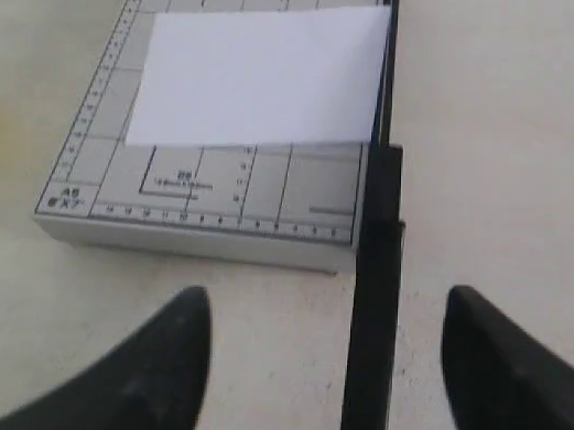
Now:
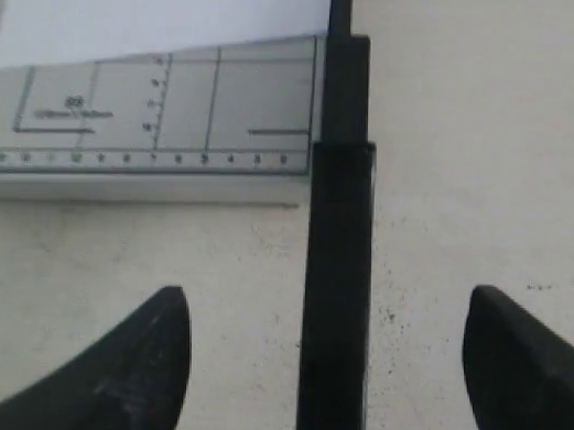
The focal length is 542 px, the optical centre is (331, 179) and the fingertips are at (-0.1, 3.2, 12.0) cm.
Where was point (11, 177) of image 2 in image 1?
[135, 226]
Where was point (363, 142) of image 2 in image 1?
[396, 221]
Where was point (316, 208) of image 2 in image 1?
[360, 268]
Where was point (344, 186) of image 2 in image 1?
[383, 247]
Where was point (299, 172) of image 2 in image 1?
[344, 242]
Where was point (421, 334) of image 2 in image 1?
[425, 388]
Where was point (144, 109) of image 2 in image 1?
[235, 185]
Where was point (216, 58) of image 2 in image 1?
[289, 153]
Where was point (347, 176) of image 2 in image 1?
[385, 241]
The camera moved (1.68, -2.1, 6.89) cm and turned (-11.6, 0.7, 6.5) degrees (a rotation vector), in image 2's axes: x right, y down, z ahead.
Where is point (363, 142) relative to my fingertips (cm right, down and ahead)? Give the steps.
Same point in image 1: (396, 221)
Lens distortion: small
Corrected for the turn = (396, 221) rotated by (11.6, -0.7, -6.5) degrees = (388, 104)
Disparity in y = 104 - 142 = -38 px
Pixels from centre = 104 - 179 = -75 px
Depth = (focal length · move down - pixels from centre · move ahead) / disparity = (542 · (-2.1) - (-75) · 6.89) / (-38) = (-1138.2 - (-516.75)) / (-38) = -621.45 / (-38) = 16.4 cm
Right of the camera = (x - centre x) · depth / focal length = (363 - 331) · 16.4 / 542 = 1.0 cm
Down from the camera = (y - centre y) · depth / focal length = (142 - 179) · 16.4 / 542 = -1.1 cm
From the fingertips = (right, down, depth) - fingertips = (1.0, -1.1, 16.4) - (-0.1, 3.2, 12.0) = (1.1, -4.3, 4.4) cm
Would closing now pinch that exact spot? no
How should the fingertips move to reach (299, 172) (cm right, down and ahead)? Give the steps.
Same point in image 1: (344, 242)
Lens distortion: small
Corrected for the turn = (344, 242) rotated by (11.6, -0.7, -6.5) degrees = (338, 131)
Disparity in y = 131 - 172 = -41 px
Pixels from centre = 131 - 179 = -48 px
Depth = (focal length · move down - pixels from centre · move ahead) / disparity = (542 · (-2.1) - (-48) · 6.89) / (-41) = (-1138.2 - (-330.72)) / (-41) = -807.48 / (-41) = 19.7 cm
Right of the camera = (x - centre x) · depth / focal length = (299 - 331) · 19.7 / 542 = -1.2 cm
Down from the camera = (y - centre y) · depth / focal length = (172 - 179) · 19.7 / 542 = -0.3 cm
From the fingertips = (right, down, depth) - fingertips = (-1.2, -0.3, 19.7) - (-0.1, 3.2, 12.0) = (-1.1, -3.5, 7.7) cm
Would closing now pinch that exact spot? no
